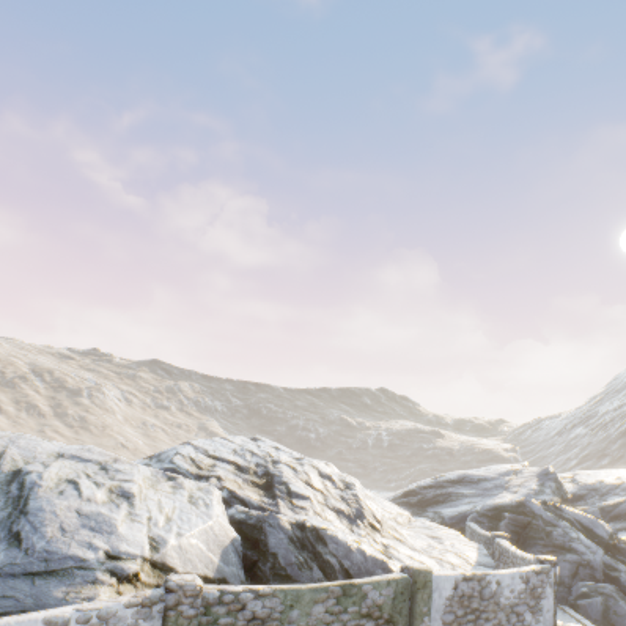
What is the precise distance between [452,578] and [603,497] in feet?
85.1

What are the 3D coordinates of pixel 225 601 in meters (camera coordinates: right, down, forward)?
(-1.80, 6.16, 10.24)

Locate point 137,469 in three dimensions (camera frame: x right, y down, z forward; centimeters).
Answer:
(-531, 499, 1567)

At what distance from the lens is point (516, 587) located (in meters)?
14.4

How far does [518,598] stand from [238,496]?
1013 centimetres

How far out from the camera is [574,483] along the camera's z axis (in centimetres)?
3637

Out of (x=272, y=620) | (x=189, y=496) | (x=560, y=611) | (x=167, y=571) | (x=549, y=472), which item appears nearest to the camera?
(x=272, y=620)

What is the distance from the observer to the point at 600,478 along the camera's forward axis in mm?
35799

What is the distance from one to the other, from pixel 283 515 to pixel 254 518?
2557mm

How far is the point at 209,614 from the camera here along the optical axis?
10046mm

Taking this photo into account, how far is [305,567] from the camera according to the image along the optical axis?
13957 millimetres

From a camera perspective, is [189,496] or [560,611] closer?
[189,496]

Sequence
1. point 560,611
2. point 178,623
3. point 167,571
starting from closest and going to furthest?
point 178,623, point 167,571, point 560,611

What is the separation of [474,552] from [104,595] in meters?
17.1

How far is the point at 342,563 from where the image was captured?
14252mm

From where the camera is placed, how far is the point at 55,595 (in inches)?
378

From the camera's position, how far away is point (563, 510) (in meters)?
25.2

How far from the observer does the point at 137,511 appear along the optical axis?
12746 mm

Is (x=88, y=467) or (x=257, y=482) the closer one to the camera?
(x=88, y=467)

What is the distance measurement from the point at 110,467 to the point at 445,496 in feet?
82.5

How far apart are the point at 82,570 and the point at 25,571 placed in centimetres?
100

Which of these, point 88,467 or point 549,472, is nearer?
point 88,467

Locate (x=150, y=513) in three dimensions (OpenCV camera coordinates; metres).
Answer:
(-4.09, 5.26, 12.87)
